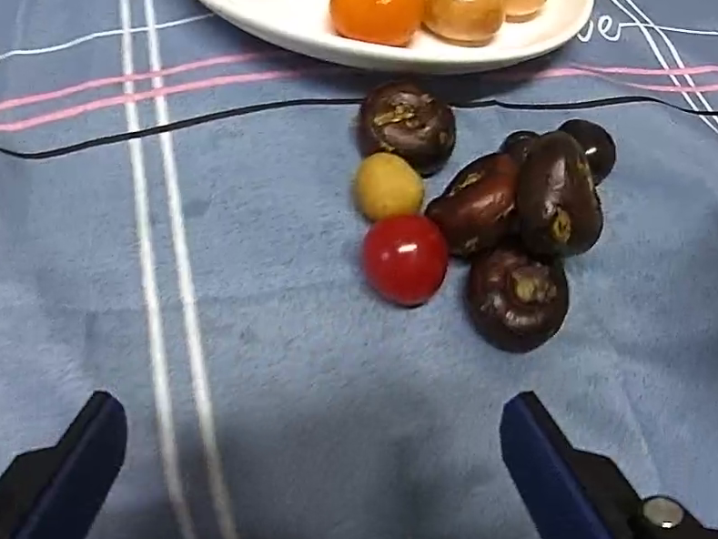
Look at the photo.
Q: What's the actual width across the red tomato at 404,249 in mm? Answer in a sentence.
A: To fit around the red tomato at 404,249, the fingers should spread 30 millimetres.
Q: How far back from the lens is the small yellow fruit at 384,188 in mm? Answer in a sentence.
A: Along the camera's viewing axis, the small yellow fruit at 384,188 is 207 millimetres out.
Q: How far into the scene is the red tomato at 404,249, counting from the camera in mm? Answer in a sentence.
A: By my estimate, the red tomato at 404,249 is 189 millimetres from the camera.
